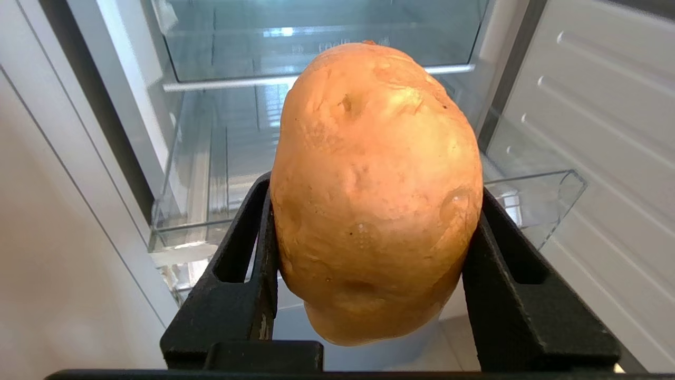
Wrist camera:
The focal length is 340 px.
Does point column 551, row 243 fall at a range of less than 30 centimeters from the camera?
No.
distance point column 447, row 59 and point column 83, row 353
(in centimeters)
95.1
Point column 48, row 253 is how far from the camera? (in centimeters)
55.3
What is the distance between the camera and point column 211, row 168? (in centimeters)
49.6
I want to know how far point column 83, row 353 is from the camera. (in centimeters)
74.6
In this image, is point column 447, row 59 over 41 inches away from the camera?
No.
